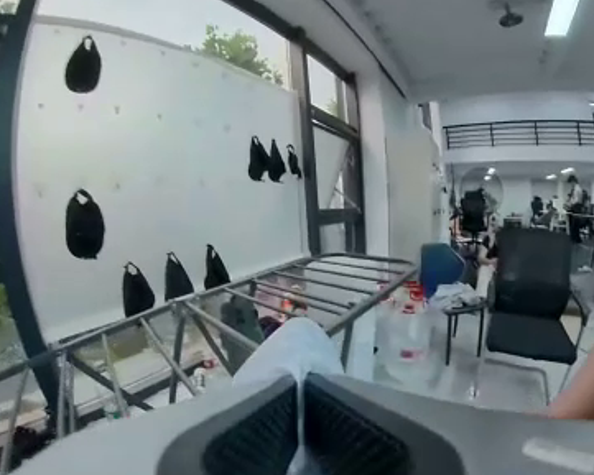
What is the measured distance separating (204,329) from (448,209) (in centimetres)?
333.6

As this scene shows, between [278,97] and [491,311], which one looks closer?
[491,311]

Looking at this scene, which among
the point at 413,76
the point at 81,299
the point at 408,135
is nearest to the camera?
the point at 81,299

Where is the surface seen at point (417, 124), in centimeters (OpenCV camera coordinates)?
(193.0, -185.5, 364.3)

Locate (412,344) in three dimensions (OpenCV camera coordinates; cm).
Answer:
(70.7, 64.5, 135.3)

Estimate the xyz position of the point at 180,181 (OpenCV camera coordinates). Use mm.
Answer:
(-538, -265, 1077)

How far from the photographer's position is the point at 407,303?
4.848ft

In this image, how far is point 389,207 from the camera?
7.622ft

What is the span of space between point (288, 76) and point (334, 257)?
144.4 cm

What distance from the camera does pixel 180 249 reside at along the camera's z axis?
1080mm

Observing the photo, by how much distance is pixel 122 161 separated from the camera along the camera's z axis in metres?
0.865

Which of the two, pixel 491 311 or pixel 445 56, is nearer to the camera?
pixel 491 311

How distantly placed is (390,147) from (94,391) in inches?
108.25

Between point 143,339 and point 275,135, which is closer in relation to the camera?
point 143,339

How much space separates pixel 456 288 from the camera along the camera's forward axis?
1568 millimetres

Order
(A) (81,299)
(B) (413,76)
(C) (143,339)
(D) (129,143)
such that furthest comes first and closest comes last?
1. (B) (413,76)
2. (C) (143,339)
3. (D) (129,143)
4. (A) (81,299)

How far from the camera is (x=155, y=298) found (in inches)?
38.50

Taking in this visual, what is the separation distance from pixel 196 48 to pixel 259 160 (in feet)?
2.333

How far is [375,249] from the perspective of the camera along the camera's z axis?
96.15 inches

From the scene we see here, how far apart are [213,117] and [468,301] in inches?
76.91

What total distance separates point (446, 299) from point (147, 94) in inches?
81.66

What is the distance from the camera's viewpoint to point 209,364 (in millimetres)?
1040

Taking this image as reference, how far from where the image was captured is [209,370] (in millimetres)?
1009
